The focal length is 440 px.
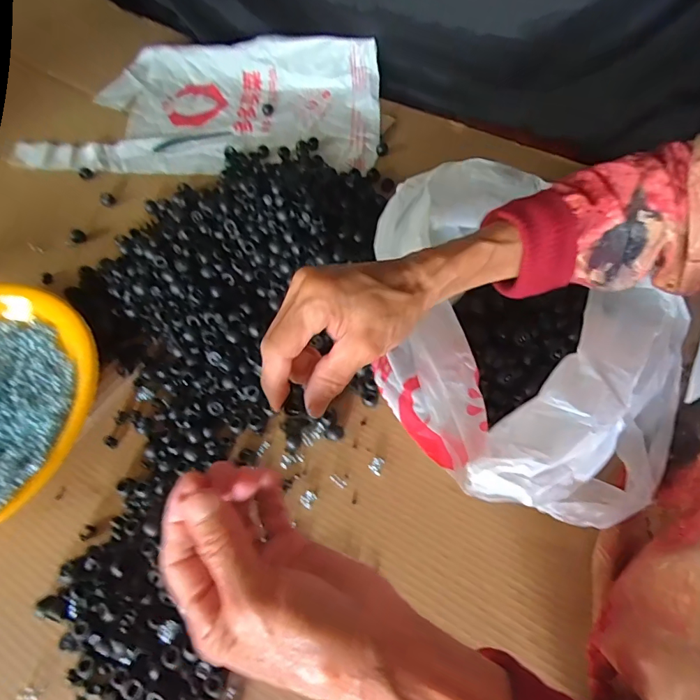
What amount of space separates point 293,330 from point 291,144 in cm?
42.7

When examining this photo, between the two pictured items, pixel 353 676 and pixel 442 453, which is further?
pixel 442 453

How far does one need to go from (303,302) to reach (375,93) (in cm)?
49.5

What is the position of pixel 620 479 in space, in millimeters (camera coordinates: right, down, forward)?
(218, 105, 349)

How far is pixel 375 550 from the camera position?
0.340m

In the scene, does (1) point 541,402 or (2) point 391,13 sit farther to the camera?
(2) point 391,13

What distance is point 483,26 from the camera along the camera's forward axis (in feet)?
1.677

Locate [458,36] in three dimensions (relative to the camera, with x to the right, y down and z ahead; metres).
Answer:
(0.131, -0.378, 0.533)

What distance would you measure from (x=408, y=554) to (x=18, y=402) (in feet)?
1.166

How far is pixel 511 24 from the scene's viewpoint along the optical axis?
49.7 cm

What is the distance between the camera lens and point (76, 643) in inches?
11.87

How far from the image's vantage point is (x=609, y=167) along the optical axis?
0.288 m

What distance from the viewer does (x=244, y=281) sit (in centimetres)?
43.4

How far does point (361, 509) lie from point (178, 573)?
0.181m

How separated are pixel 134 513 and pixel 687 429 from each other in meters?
0.433

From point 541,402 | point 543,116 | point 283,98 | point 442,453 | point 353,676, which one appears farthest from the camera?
point 283,98

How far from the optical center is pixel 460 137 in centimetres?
60.9

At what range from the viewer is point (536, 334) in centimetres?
35.6

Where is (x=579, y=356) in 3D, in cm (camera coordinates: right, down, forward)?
(15.4, 0.4, 29.2)

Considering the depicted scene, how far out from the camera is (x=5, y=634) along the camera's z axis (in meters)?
0.318

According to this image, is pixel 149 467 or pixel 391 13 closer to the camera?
pixel 149 467

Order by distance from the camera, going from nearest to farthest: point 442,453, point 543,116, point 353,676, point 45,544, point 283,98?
1. point 353,676
2. point 442,453
3. point 45,544
4. point 543,116
5. point 283,98

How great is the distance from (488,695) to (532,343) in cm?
23.9
